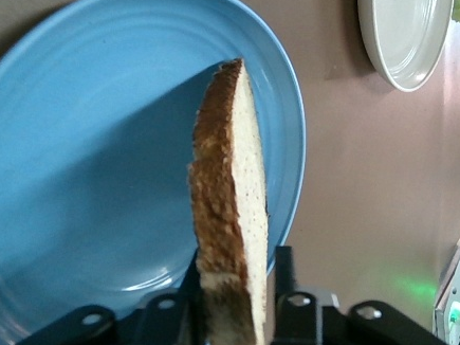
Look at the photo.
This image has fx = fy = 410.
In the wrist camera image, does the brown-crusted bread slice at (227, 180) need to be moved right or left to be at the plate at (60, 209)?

Left.

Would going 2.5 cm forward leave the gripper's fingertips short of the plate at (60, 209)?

No.

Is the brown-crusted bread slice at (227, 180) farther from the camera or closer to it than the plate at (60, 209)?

Closer.

